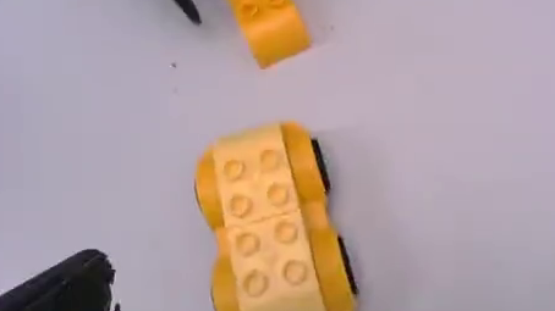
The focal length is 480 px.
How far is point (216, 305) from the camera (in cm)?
19.2
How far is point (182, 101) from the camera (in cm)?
26.8
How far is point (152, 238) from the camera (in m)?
0.238
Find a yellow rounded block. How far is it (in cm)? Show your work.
Location: (271, 26)
Endpoints: (240, 27), (293, 2)
Apparent size = √((293 − 240)² + (27 − 2)²) = 59 px
Physical size ≈ 3.2 cm
Distance from the camera = focal length × physical size / apparent size = 480 × 3.2 / 59 = 26.0 cm
